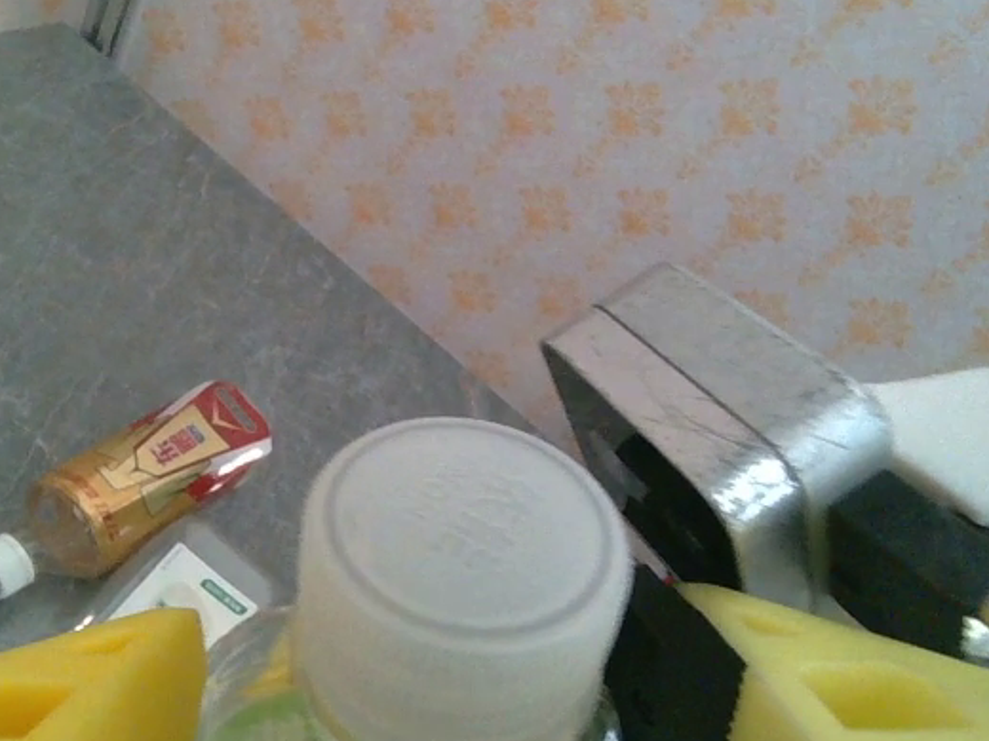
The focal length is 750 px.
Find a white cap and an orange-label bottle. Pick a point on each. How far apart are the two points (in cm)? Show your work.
White cap: pixel (461, 572), depth ≈ 6.8 cm
Orange-label bottle: pixel (135, 487), depth ≈ 42.5 cm
Offset across the image ≈ 17.6 cm
Depth offset = 42.5 - 6.8 = 35.7 cm
Straight-line distance = sqrt(offset across the image^2 + depth offset^2) = sqrt(17.6^2 + 35.7^2) = 39.8 cm
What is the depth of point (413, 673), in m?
0.065
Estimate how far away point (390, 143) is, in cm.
74.9
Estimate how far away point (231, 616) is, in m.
0.422
